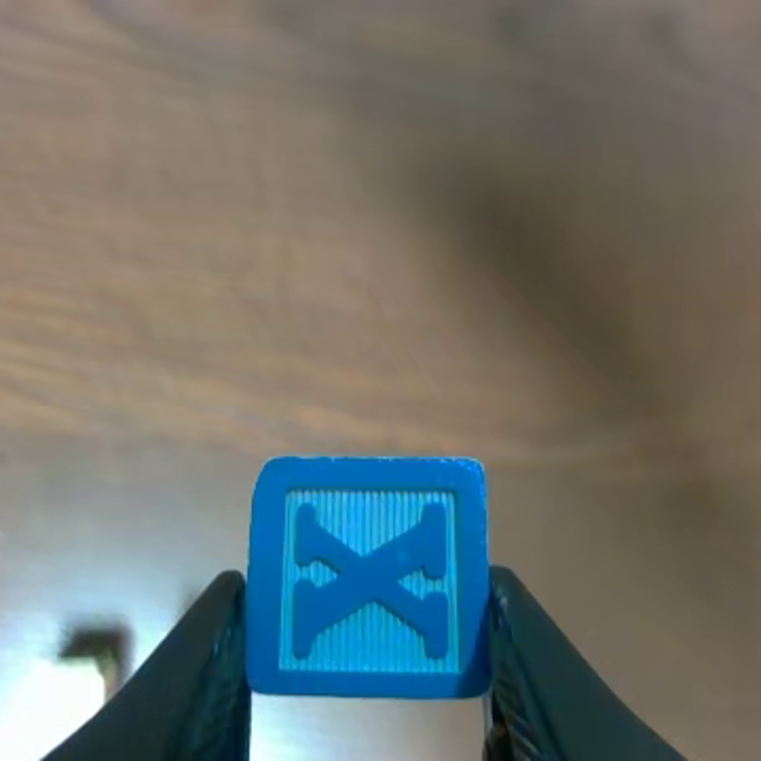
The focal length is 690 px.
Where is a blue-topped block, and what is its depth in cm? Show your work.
Location: (368, 535)
Opposite edges: (248, 577), (487, 577)
Span in the image = 487 - 248 = 239 px
Actual span ≈ 3.0 cm
Distance from the camera = focal length * actual span / span in the image = 690 * 3.0 / 239 = 8.7 cm
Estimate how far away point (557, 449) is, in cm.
37.3
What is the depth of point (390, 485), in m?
0.088
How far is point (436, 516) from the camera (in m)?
0.087
